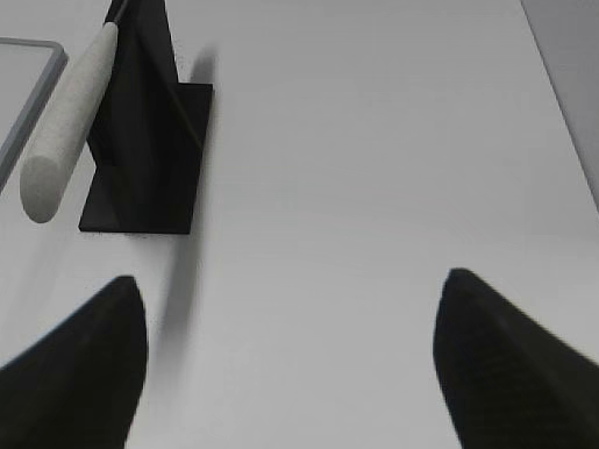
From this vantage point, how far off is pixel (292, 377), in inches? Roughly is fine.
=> 14 in
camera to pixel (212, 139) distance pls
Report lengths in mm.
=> 475 mm
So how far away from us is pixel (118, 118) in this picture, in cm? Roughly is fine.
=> 34 cm
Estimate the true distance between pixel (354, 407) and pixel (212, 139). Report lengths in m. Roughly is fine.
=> 0.24 m
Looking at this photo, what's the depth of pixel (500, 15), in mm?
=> 589 mm
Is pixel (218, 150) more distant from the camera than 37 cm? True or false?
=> true
